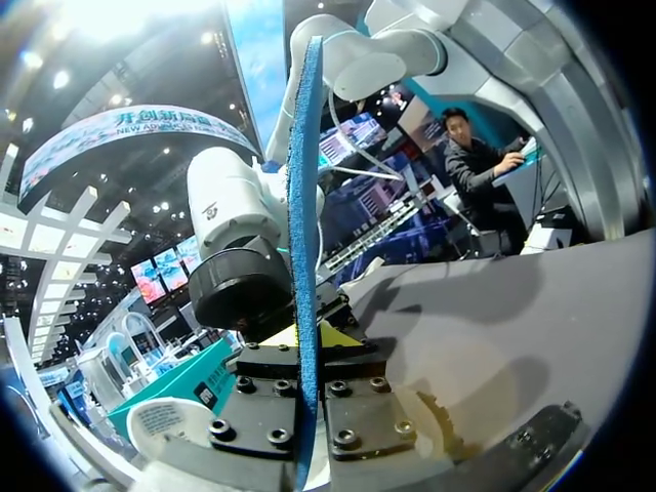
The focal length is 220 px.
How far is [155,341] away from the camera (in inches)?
157.79

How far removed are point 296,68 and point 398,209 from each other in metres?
2.391

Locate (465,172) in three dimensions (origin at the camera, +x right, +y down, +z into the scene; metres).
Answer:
(0.849, -0.425, 1.013)

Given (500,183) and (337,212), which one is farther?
(337,212)

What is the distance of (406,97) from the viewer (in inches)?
150.91

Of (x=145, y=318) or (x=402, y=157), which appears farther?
(x=145, y=318)

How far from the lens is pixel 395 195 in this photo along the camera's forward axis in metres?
2.501

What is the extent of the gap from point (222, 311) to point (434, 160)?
16.457 feet

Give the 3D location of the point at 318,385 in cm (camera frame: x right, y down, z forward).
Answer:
(-0.1, 5.5, 7.2)

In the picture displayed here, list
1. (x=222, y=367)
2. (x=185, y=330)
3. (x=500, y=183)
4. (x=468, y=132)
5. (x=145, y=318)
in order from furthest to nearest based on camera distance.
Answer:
1. (x=185, y=330)
2. (x=145, y=318)
3. (x=468, y=132)
4. (x=500, y=183)
5. (x=222, y=367)

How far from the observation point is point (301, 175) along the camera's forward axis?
0.223ft

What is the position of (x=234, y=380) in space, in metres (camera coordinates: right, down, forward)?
(-0.231, 0.362, 0.464)

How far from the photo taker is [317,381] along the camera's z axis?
0.072m

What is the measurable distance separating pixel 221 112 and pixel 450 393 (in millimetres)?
5522

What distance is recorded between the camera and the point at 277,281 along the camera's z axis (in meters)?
0.153

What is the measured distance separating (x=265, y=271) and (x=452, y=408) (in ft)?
0.674

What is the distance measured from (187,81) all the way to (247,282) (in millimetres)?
4811

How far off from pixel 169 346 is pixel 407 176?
6.069 meters

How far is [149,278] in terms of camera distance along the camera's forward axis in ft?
15.774

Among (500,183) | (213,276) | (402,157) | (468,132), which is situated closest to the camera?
(213,276)

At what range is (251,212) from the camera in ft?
0.689

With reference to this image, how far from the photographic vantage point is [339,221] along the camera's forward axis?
2497mm

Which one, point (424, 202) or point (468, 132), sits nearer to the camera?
point (468, 132)
